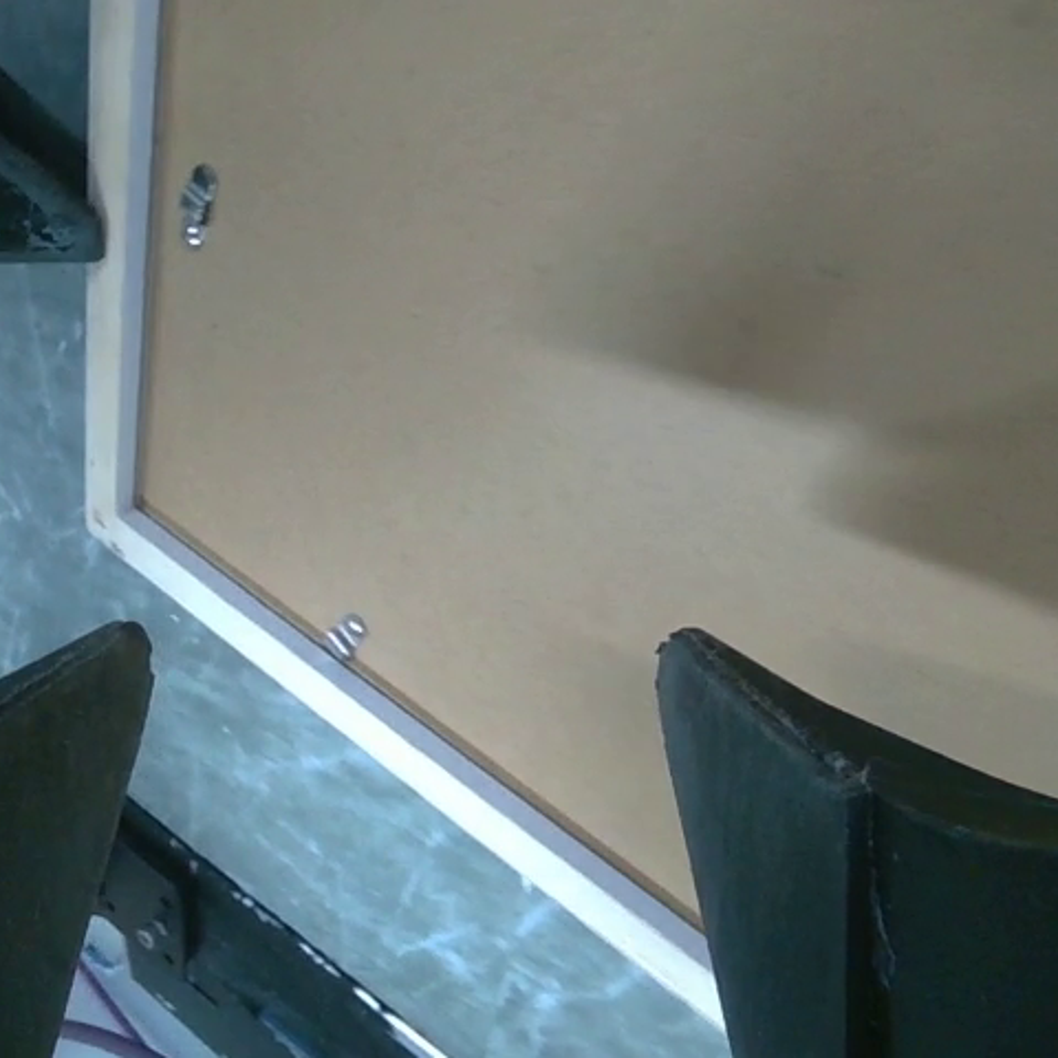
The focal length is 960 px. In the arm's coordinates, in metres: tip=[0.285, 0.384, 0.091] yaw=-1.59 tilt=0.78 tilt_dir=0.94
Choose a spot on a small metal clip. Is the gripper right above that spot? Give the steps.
Small metal clip: pixel (349, 633)
Where the gripper would land: (619, 506)
Gap right in the image ≈ -0.076 m
Gap up in the image ≈ -0.058 m
Image right, in the arm's axes = (cos(yaw), sin(yaw)) = (cos(-1.59), sin(-1.59)) = (-0.019, -1.000)
Image up, in the arm's axes = (-sin(yaw), cos(yaw)) = (1.000, -0.019)
Move = gap right × image right + gap up × image up = -0.076 × (-0.019, -1.000) + (-0.058) × (1.000, -0.019) = (-0.057, 0.077) m
Goal = tip + move = (0.285, 0.384) + (-0.057, 0.077) = (0.228, 0.461) m
Length of the move = √((-0.057)² + 0.077²) = 0.096 m
Lined up (within 0.02 m)? 0.096 ≥ 0.02, so no
